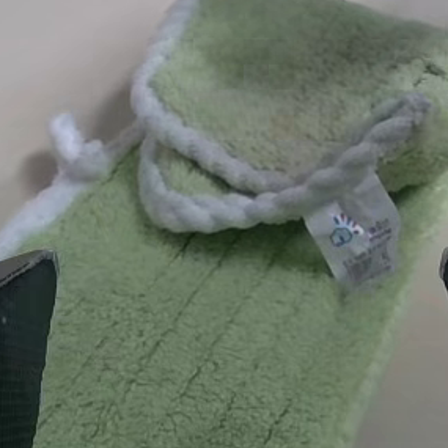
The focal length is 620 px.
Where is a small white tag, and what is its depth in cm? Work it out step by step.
Pixel: (356, 230)
Endpoints: (340, 200), (386, 275)
Span in the image = √((386 − 340)² + (275 − 200)²) = 88 px
Real span ≈ 2.5 cm
Depth = focal length × real span / span in the image = 620 × 2.5 / 88 = 17.6 cm
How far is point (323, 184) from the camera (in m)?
0.176
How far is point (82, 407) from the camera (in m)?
0.147
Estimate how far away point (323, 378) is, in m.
0.156
